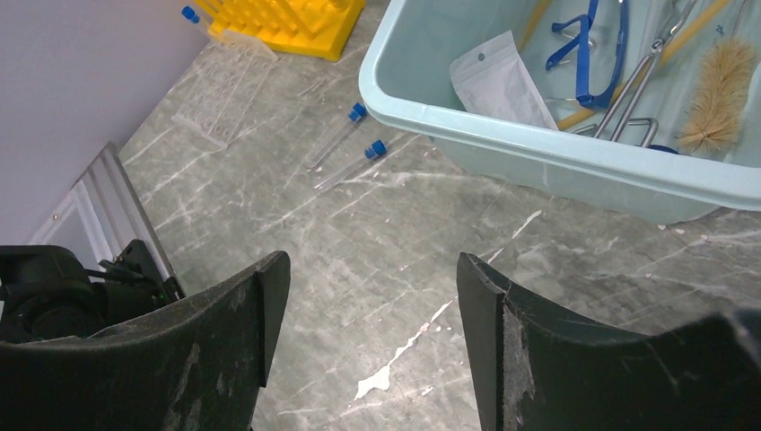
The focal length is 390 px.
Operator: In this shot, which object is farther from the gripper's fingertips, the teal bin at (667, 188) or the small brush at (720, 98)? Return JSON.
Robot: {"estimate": "small brush"}
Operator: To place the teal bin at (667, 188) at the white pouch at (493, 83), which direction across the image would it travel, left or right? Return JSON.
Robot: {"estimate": "left"}
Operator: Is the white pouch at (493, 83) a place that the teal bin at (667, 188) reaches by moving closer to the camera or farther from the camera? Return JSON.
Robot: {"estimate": "farther"}
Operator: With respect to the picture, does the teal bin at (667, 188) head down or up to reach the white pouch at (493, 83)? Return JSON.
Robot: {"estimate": "up"}
